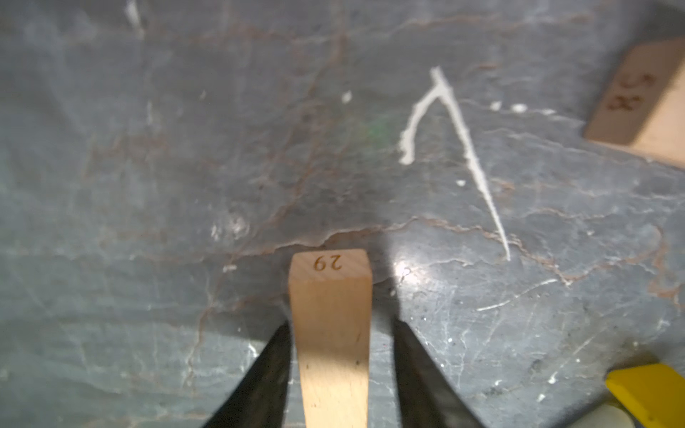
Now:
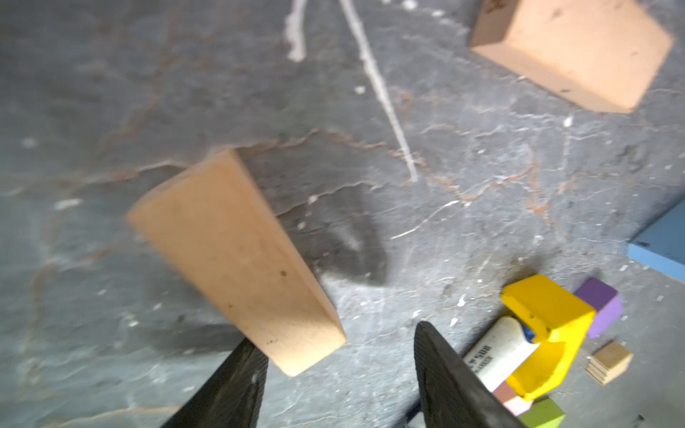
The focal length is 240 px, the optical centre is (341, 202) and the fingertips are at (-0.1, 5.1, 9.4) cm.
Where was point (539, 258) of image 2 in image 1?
[663, 346]
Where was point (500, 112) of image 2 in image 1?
[618, 195]
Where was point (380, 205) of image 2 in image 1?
[470, 280]
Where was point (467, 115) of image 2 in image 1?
[576, 199]
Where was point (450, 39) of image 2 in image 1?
[561, 132]
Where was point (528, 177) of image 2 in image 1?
[652, 259]
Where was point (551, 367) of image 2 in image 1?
out of view
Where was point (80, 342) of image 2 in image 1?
[220, 362]
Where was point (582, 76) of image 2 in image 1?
out of view
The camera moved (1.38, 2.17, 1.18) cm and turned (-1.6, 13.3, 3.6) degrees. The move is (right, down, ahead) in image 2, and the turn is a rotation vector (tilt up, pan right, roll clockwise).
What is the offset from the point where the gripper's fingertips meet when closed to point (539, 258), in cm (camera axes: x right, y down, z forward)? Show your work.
Same point in image 1: (663, 346)
Lens distortion: small, but non-square pixels can throw off triangulation
Depth ≈ 13.8 cm
Right of the camera ≈ 11.4 cm
Down from the camera ≈ 3.0 cm
Offset = (right, down, depth) - fingertips = (11.4, 3.0, 13.8) - (-0.1, 5.1, 9.4) = (11.5, -2.1, 4.4) cm
Between the fingers? no
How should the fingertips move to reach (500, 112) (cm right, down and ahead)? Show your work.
Same point in image 1: (618, 195)
Lens distortion: small
With the camera's turn undone = (618, 195) rotated by (1.6, -13.3, -3.6) degrees = (514, 178)
Parallax in y = 178 - 112 = 66 px
Pixels from centre = 178 - 202 = -24 px
Depth = (focal length * move down - pixels from centre * move ahead) / parallax = (240 * 2.17 - (-24) * 1.18) / 66 = (520.8 - (-28.32)) / 66 = 549.12 / 66 = 8.3 cm
Right of the camera ≈ 5.5 cm
Down from the camera ≈ -2.9 cm
Offset = (right, down, depth) - fingertips = (5.5, -2.9, 8.3) - (-0.1, 5.1, 9.4) = (5.6, -8.0, -1.1) cm
Between the fingers? no
